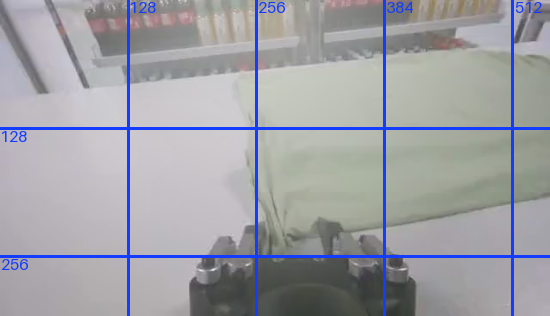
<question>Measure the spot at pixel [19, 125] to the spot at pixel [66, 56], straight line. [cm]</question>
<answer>174.1 centimeters</answer>
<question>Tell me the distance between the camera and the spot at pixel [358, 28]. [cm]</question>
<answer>127.8 centimeters</answer>
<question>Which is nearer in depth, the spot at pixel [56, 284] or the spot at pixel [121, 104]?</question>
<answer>the spot at pixel [56, 284]</answer>
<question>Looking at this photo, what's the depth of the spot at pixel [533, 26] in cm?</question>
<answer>122.3 centimeters</answer>
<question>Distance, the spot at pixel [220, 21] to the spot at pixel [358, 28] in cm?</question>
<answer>61.6 centimeters</answer>
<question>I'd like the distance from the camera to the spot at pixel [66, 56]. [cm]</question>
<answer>180.5 centimeters</answer>
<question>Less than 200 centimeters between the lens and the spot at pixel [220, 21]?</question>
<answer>yes</answer>
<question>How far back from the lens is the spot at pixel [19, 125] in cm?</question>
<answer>46.2 centimeters</answer>
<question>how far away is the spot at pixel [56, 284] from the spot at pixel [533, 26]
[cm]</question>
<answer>177.0 centimeters</answer>
